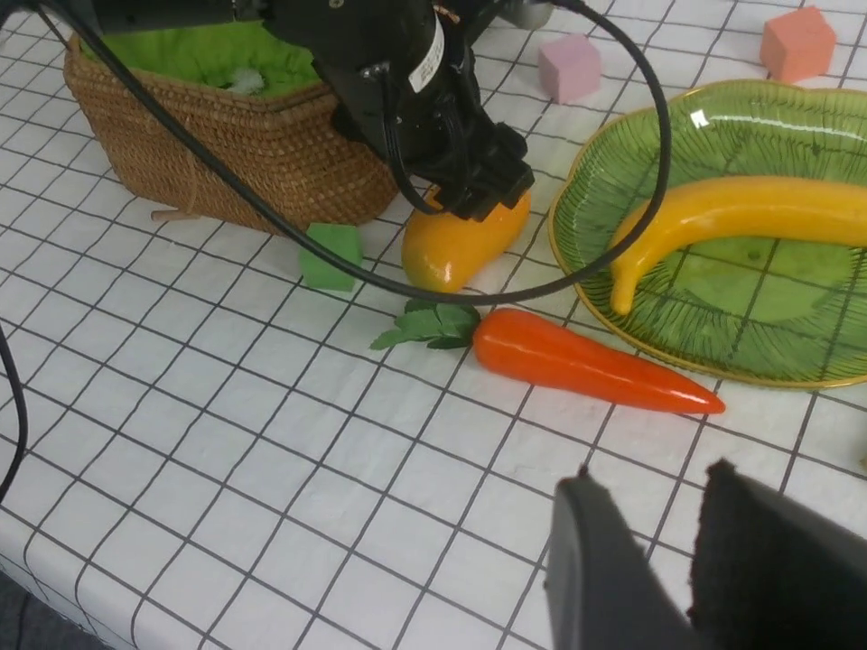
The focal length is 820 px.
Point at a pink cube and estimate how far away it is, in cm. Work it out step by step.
Pixel: (569, 68)
Endpoints: (559, 38), (580, 97)
Size in the image = √((580 - 559)² + (97 - 38)²) = 63 px
Actual size ≈ 5.2 cm
Distance from the camera = focal length · actual size / size in the image = 820 · 5.2 / 63 = 67.7 cm
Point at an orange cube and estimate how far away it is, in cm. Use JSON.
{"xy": [797, 41], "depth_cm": 59.1}
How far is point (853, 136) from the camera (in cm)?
54.6
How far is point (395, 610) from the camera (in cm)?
44.9
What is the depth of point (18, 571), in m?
0.544
